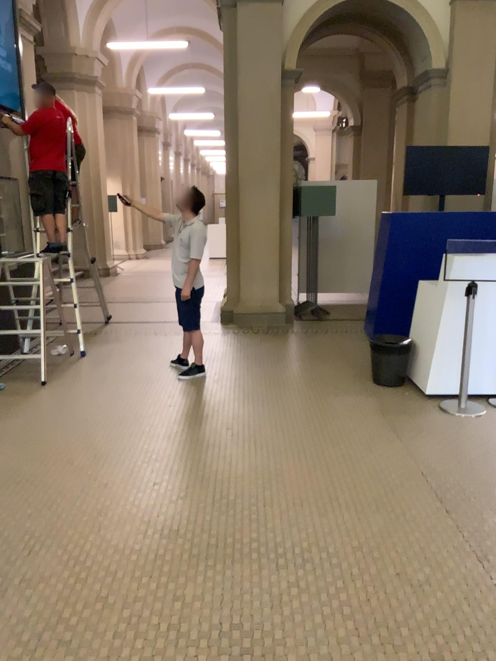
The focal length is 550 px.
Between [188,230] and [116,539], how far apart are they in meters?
2.87

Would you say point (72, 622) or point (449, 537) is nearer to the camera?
point (72, 622)

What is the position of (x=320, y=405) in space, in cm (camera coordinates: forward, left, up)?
(437, -56, -61)

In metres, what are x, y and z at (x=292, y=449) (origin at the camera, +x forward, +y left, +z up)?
(3.59, -0.28, -0.79)

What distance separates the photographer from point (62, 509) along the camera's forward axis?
9.48ft

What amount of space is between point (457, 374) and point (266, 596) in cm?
281

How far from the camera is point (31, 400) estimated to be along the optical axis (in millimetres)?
4496

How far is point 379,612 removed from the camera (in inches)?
84.6

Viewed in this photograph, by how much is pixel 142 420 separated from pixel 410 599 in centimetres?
239

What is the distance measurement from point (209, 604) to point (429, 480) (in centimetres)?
155

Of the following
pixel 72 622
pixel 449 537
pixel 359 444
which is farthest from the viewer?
pixel 359 444

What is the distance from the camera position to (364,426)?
3.95m

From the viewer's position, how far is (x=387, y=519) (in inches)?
109

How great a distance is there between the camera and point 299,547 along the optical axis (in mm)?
2557

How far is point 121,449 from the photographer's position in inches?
142

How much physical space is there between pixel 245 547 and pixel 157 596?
48 centimetres

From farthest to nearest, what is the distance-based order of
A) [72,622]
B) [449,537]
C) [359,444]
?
[359,444], [449,537], [72,622]

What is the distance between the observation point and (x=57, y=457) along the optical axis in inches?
137

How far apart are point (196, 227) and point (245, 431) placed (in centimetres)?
190

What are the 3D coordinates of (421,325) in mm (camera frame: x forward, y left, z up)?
(4801, -1494, 28)

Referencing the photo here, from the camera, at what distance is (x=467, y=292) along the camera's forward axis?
427 cm
